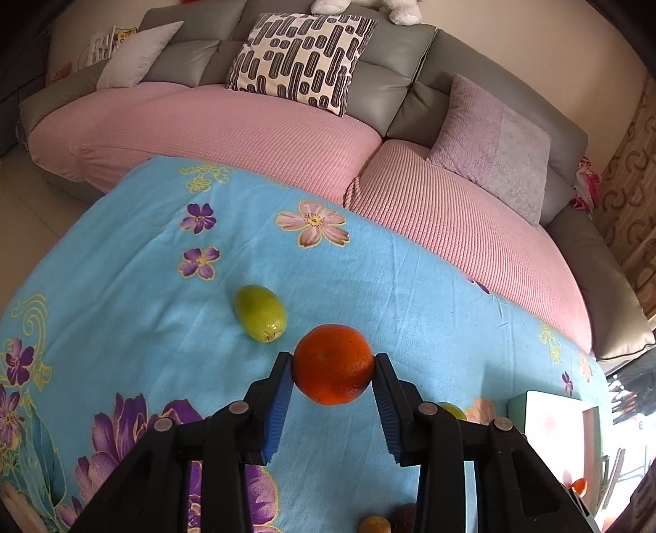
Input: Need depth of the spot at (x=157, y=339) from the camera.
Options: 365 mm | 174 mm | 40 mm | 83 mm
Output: 174 mm
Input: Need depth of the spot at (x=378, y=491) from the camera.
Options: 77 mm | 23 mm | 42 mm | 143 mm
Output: 143 mm
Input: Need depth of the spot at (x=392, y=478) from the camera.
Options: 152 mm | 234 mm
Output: 152 mm
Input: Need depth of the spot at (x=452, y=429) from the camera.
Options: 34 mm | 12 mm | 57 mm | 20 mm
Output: 57 mm
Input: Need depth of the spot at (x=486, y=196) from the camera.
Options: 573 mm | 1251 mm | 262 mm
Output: 573 mm
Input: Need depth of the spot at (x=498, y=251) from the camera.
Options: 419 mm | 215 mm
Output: 419 mm
